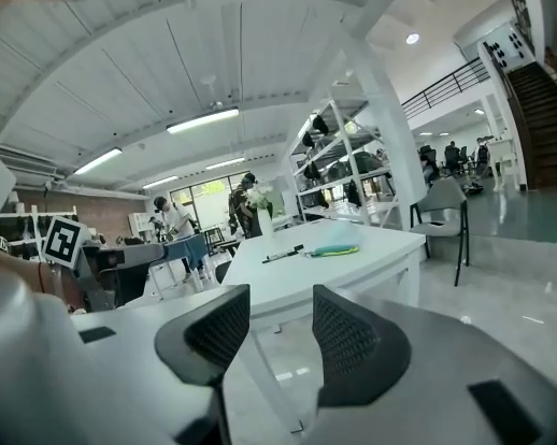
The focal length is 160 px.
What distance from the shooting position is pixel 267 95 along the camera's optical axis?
238.2 cm

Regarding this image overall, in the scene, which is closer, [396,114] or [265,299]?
[265,299]

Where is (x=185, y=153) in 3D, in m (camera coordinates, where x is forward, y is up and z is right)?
(3.716, 1.782, -2.459)

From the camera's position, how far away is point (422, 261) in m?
1.366

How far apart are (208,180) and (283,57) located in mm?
3716

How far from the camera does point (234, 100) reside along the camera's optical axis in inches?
91.18

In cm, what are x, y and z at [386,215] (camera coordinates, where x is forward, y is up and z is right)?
(151.3, 5.6, 112.4)

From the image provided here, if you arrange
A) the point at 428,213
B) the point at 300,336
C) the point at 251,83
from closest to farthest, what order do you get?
the point at 300,336
the point at 428,213
the point at 251,83

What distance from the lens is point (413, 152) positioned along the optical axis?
1.239m

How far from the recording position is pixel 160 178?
414.4 centimetres

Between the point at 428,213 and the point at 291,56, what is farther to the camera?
the point at 291,56

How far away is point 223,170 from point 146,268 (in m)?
4.781

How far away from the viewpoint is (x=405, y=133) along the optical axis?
3.983ft

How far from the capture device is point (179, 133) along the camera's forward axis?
2.794 m

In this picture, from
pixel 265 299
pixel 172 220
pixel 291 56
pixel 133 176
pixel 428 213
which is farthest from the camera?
pixel 133 176

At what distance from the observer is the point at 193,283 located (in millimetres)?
2608

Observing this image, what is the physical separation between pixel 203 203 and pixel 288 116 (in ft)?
10.801

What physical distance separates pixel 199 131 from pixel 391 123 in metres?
3.454

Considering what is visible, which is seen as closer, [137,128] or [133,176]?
[137,128]

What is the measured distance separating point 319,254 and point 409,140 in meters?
1.640

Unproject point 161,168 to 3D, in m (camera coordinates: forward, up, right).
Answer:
(3.881, 1.473, -3.309)

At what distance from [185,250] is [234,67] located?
2571 millimetres

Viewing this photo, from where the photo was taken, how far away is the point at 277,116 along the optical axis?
127.91 inches
